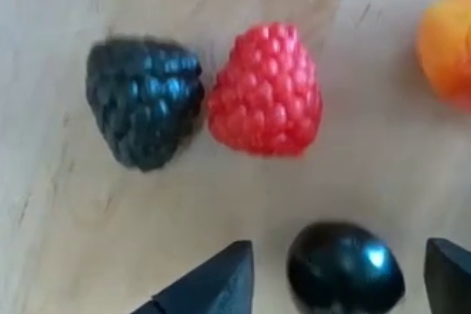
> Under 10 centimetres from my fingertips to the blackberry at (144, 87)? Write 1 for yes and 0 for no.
1
